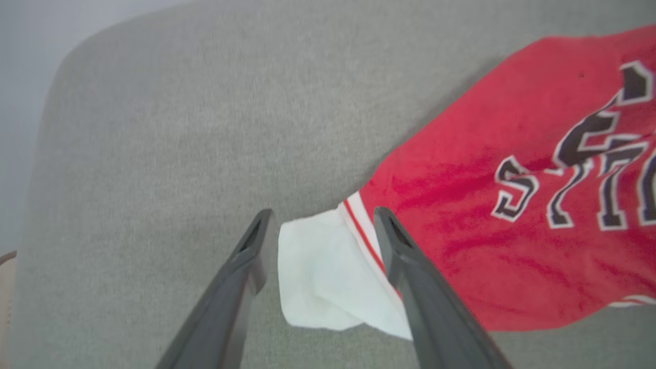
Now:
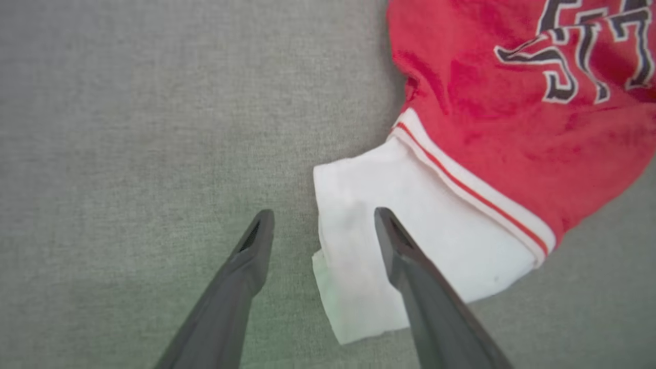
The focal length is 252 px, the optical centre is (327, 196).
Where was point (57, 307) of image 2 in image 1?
out of view
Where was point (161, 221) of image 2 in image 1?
[339, 336]
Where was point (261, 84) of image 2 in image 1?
hidden
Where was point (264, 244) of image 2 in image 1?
on the gripper
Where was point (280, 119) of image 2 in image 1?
hidden
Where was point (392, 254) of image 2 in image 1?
on the gripper
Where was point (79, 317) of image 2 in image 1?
out of view
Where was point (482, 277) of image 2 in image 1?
out of view
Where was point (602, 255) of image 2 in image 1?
out of view
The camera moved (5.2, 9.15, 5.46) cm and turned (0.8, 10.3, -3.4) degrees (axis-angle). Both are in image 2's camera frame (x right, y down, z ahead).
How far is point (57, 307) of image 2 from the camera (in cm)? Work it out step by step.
Same point in image 1: out of view, so can't triangulate
Depth ~ 11.0 cm
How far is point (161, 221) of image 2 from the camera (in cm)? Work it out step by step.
Same point in image 1: (339, 336)
Lens distortion: small
Corrected for the turn = (339, 336) rotated by (-0.8, -10.3, 3.4) degrees = (285, 341)
Parallax in x = 285 - 161 = 124 px
Pixels from centre = 285 - 327 = -42 px
Depth = (focal length * move right - pixels from centre * move ahead) / parallax = (252 * 5.2 - (-42) * 5.46) / 124 = (1310.4 - (-229.32)) / 124 = 1539.72 / 124 = 12.4 cm
